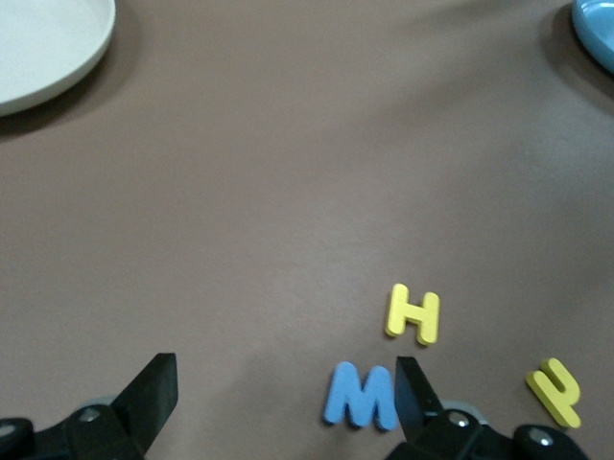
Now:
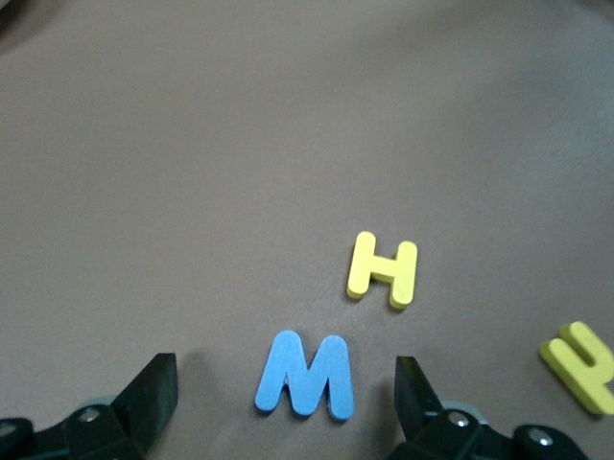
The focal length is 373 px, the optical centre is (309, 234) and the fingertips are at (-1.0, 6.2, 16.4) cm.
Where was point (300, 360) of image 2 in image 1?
[355, 384]
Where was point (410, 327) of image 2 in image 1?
[433, 360]
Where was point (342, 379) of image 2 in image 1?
[387, 399]
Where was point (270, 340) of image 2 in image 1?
[330, 367]
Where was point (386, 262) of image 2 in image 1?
[415, 308]
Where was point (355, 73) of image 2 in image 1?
[383, 140]
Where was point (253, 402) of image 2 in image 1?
[322, 416]
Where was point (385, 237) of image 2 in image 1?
[414, 289]
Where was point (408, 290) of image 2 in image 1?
[432, 332]
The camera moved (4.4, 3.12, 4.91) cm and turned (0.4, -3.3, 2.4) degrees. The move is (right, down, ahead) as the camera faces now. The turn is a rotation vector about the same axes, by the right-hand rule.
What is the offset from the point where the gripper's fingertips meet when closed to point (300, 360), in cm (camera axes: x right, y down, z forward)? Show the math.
In image 1: (355, 384)
Lens distortion: small
With the camera's turn undone = (355, 384) rotated by (-0.4, 3.3, -2.4) degrees = (384, 386)
Shift in x = 384 - 300 = 84 px
Pixels from centre = 384 - 309 = 75 px
Depth = (focal length × move right - pixels from centre × move ahead) / shift = (373 × 4.4 - 75 × 4.91) / 84 = (1641.2 - 368.25) / 84 = 1272.95 / 84 = 15.2 cm
Right of the camera = (x - centre x) × depth / focal length = (300 - 309) × 15.2 / 373 = -0.4 cm
Down from the camera = (y - centre y) × depth / focal length = (360 - 234) × 15.2 / 373 = 5.1 cm
Offset = (right, down, depth) - fingertips = (-0.4, 5.1, 15.2) - (-1.0, 6.2, 16.4) = (0.6, -1.1, -1.2) cm
If I closed now, would that point be between the fingertips? maybe
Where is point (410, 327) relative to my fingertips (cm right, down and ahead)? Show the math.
In image 1: (433, 360)
Lens distortion: small
With the camera's turn undone = (433, 360) rotated by (-0.4, 3.3, -2.4) degrees = (463, 360)
Shift in x = 463 - 410 = 53 px
Pixels from centre = 463 - 309 = 154 px
Depth = (focal length × move right - pixels from centre × move ahead) / shift = (373 × 4.4 - 154 × 4.91) / 53 = (1641.2 - 756.14) / 53 = 885.06 / 53 = 16.7 cm
Right of the camera = (x - centre x) × depth / focal length = (410 - 309) × 16.7 / 373 = 4.5 cm
Down from the camera = (y - centre y) × depth / focal length = (327 - 234) × 16.7 / 373 = 4.2 cm
Offset = (right, down, depth) - fingertips = (4.5, 4.2, 16.7) - (-1.0, 6.2, 16.4) = (5.5, -2.0, 0.3) cm
If I closed now, would that point be between the fingertips? no
